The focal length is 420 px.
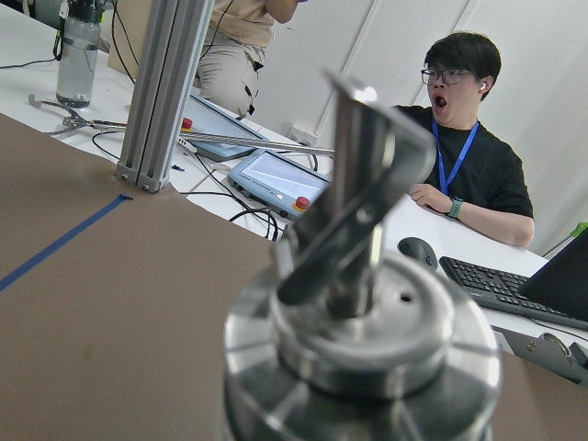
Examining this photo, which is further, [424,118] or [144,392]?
[424,118]

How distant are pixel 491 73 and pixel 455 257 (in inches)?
21.39

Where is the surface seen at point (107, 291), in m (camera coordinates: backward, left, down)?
(-0.440, 0.194, 0.075)

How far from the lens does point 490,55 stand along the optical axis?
1159 mm

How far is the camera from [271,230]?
0.81 meters

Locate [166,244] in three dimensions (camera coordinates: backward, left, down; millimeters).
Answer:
(-531, 160, 32)

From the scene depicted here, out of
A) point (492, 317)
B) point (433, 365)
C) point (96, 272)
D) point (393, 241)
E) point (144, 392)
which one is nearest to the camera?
point (433, 365)

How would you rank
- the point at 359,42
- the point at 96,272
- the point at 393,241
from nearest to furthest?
the point at 96,272
the point at 393,241
the point at 359,42

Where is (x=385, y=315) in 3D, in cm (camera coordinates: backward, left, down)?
(-15.2, -3.2, 3.5)

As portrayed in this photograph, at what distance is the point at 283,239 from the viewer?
16.2 centimetres

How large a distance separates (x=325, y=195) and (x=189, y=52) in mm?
421

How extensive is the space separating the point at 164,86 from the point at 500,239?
42.22 inches

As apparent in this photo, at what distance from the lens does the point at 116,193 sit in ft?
1.88

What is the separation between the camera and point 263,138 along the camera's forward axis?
1.12 metres

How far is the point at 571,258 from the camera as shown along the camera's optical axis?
650 mm

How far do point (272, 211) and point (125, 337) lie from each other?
511mm

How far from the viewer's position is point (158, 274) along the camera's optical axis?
485 millimetres

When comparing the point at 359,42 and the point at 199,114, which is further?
the point at 359,42

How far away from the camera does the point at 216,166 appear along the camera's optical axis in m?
0.95

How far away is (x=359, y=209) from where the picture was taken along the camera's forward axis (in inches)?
5.36

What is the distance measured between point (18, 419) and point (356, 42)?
232.1cm

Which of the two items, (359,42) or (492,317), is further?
(359,42)

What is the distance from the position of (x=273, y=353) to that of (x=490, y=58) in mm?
1244
